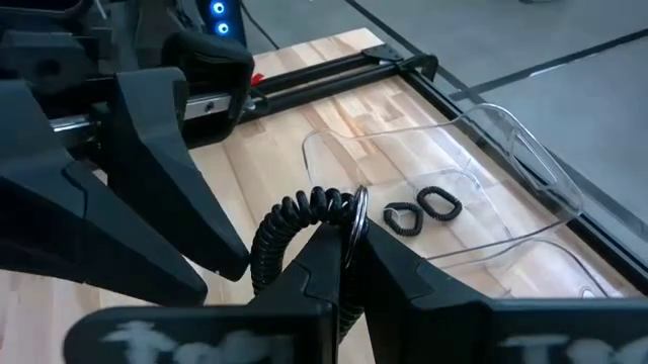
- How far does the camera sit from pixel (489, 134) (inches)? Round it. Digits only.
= 20
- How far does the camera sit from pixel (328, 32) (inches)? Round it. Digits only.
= 97
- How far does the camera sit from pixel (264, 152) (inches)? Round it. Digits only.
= 19
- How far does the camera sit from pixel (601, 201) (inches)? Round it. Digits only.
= 59
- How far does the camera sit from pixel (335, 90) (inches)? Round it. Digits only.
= 23
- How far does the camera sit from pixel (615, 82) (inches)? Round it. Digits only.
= 81
